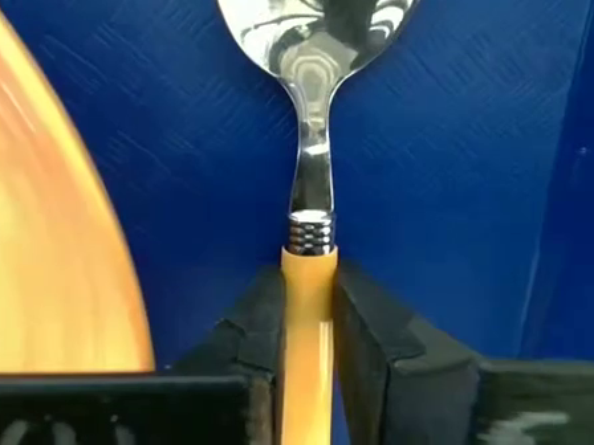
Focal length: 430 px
Tell me the gap between the fingertips and the spoon near (316, 19). (in cm) Format: JSON

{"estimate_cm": 6.1}

